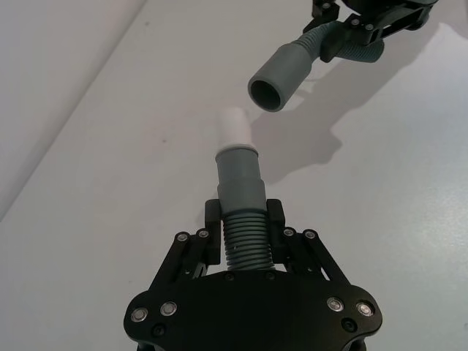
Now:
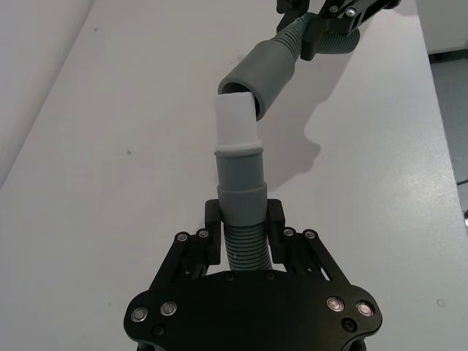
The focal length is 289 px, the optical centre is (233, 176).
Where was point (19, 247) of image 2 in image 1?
[54, 217]
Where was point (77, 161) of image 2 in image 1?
[117, 144]
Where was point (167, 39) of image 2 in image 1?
[216, 40]
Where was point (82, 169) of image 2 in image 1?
[121, 152]
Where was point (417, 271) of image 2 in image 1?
[446, 294]
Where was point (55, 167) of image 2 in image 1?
[96, 147]
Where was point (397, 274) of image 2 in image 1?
[424, 294]
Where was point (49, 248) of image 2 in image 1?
[81, 221]
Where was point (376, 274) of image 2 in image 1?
[402, 291]
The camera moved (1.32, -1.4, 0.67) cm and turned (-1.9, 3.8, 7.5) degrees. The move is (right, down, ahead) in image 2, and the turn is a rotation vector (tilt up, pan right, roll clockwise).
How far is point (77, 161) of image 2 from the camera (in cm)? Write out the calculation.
In image 1: (117, 144)
Lens distortion: small
With the camera's turn undone = (117, 144) rotated by (1.9, -3.8, -7.5) degrees = (90, 150)
Parallax in x = 90 - 77 = 13 px
Pixels from centre = 90 - 233 = -143 px
Depth = (focal length × move right - pixels from centre × move ahead) / parallax = (289 × 1.32 - (-143) × 0.67) / 13 = (381.48 - (-95.81)) / 13 = 477.29 / 13 = 36.7 cm
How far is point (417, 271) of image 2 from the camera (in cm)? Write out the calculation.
In image 1: (446, 294)
Lens distortion: small
With the camera's turn undone = (446, 294) rotated by (1.9, -3.8, -7.5) degrees = (428, 252)
Parallax in y = 252 - 271 = -19 px
Pixels from centre = 252 - 176 = 76 px
Depth = (focal length × move down - pixels from centre × move ahead) / parallax = (289 × (-1.4) - 76 × 0.67) / (-19) = (-404.6 - 50.92) / (-19) = -455.52 / (-19) = 24.0 cm
